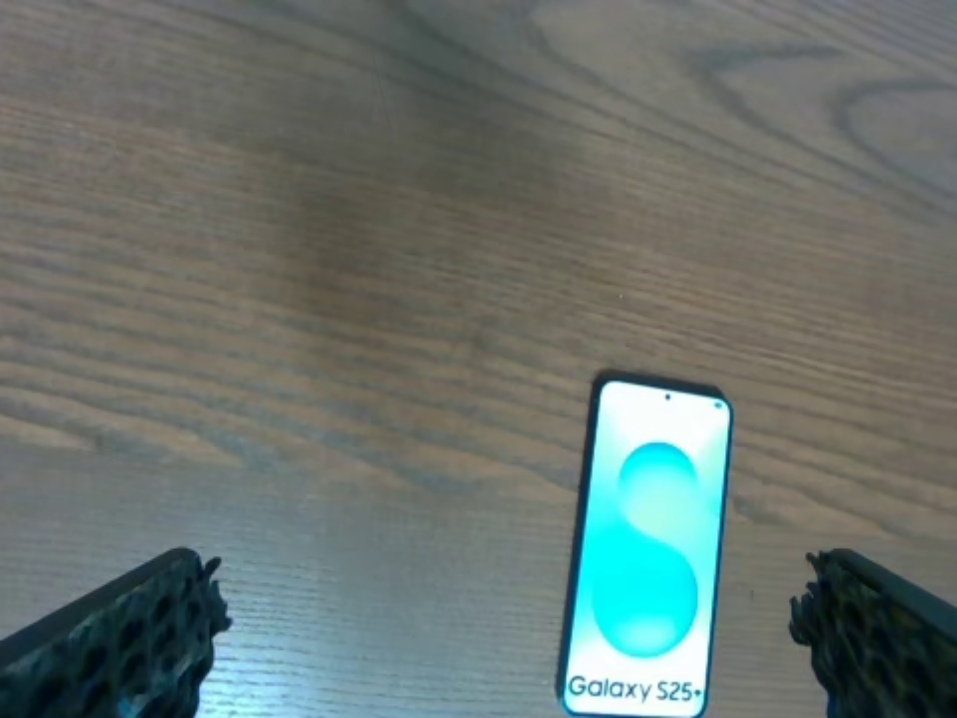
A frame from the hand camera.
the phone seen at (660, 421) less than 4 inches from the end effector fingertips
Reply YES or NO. NO
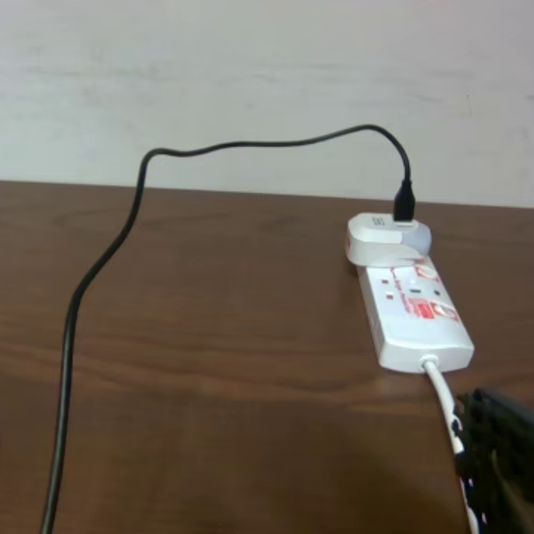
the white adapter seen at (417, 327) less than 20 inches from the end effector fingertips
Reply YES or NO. YES
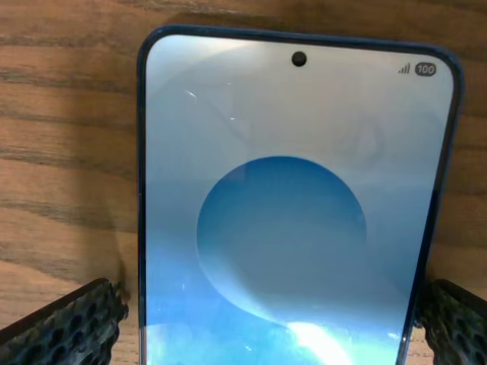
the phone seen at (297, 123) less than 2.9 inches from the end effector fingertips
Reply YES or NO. YES
